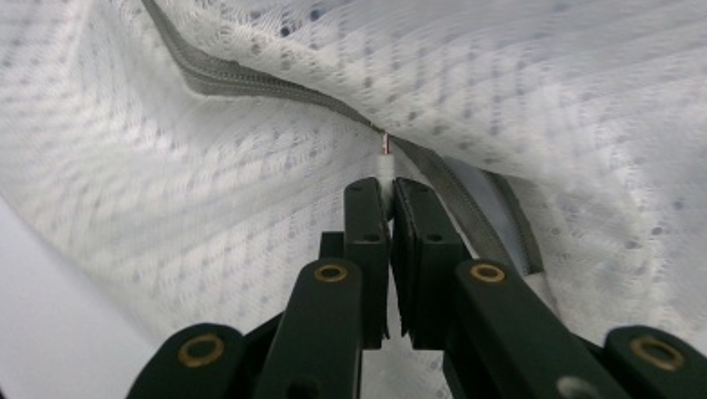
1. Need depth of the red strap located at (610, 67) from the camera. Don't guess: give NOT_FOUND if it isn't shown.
NOT_FOUND
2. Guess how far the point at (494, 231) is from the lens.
0.130 metres.
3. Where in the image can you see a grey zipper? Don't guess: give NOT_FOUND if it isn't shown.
(241, 76)
